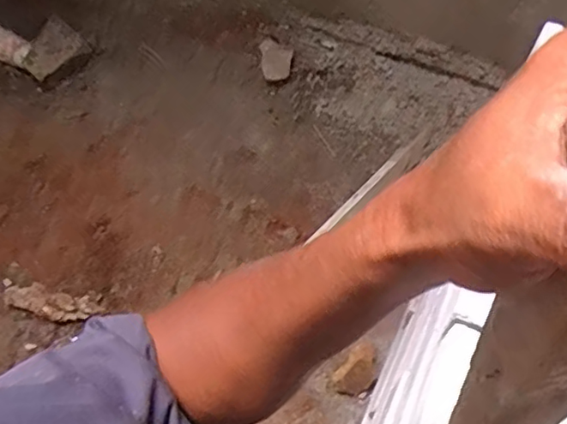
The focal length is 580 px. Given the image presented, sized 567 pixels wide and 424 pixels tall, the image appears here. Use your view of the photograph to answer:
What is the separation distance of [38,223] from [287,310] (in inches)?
52.81

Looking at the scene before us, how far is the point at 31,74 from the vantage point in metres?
1.531

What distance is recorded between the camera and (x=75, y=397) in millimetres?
269

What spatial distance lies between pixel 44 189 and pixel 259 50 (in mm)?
696

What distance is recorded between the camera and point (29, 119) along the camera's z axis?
57.82 inches

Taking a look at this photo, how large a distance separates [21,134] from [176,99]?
0.401 metres

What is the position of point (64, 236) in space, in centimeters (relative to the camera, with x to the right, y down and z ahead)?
(-52.8, 6.0, 139.9)

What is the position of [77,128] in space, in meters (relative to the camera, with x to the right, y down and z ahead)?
(-0.534, -0.216, 1.502)

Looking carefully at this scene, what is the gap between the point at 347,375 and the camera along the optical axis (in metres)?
1.258

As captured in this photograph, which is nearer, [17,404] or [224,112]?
[17,404]

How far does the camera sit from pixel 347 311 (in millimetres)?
253

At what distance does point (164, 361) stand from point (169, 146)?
128.1 centimetres

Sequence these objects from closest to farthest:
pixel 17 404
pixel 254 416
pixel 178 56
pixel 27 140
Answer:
pixel 17 404 < pixel 254 416 < pixel 27 140 < pixel 178 56

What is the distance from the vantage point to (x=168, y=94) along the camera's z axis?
1.578m

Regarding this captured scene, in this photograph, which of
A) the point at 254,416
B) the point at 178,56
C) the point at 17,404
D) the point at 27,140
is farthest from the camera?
the point at 178,56

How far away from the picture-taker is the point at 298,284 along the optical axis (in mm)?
254

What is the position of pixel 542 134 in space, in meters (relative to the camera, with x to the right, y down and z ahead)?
(0.069, -0.021, 0.154)

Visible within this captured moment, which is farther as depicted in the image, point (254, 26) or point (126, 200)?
point (254, 26)

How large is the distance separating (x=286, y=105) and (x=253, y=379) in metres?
1.359

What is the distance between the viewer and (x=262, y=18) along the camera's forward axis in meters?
1.657

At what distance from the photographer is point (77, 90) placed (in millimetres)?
1519

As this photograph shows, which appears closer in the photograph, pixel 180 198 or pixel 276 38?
pixel 180 198

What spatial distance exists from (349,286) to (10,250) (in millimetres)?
1327
